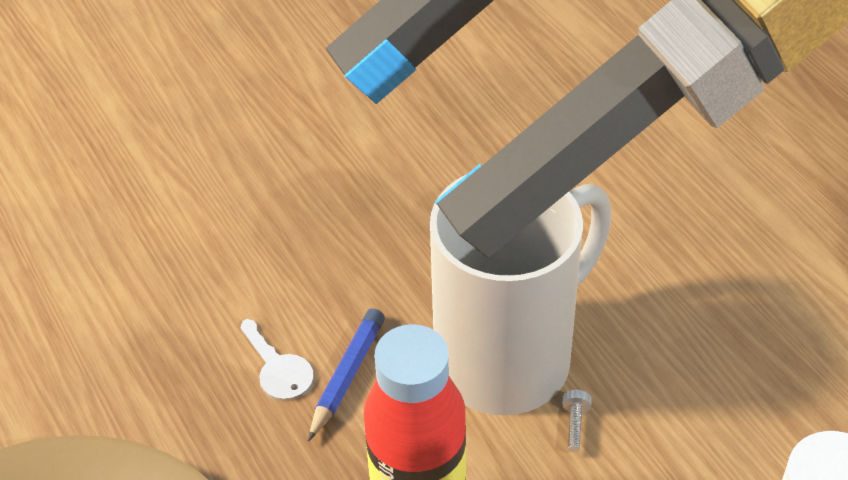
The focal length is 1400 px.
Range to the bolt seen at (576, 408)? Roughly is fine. approx. 0.70 m
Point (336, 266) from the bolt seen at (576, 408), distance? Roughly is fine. approx. 0.16 m
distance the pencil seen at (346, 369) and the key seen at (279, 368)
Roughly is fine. approx. 0.04 m
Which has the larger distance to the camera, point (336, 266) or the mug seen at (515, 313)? point (336, 266)
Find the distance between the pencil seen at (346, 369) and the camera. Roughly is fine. approx. 0.72 m
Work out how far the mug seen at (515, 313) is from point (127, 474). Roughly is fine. approx. 0.20 m
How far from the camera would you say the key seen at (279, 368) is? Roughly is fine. approx. 0.73 m
